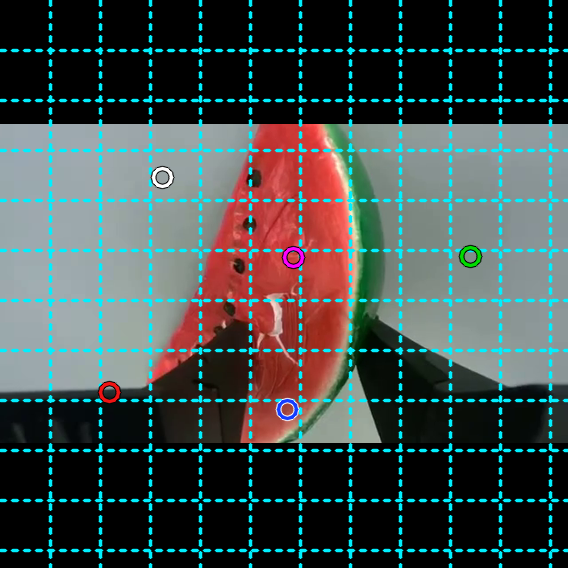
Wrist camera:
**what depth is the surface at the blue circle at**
The camera's distance to the surface at the blue circle comes out to 94 millimetres.

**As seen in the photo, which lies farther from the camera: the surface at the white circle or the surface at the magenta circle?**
Between the surface at the white circle and the surface at the magenta circle, the greater distance from the camera belongs to the surface at the white circle.

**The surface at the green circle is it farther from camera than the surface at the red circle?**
Yes

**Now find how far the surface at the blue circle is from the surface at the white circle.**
The direct distance between the surface at the white circle and the surface at the blue circle works out to 94 millimetres.

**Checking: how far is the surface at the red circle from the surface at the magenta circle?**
The distance separating the surface at the red circle and the surface at the magenta circle is roughly 59 millimetres.

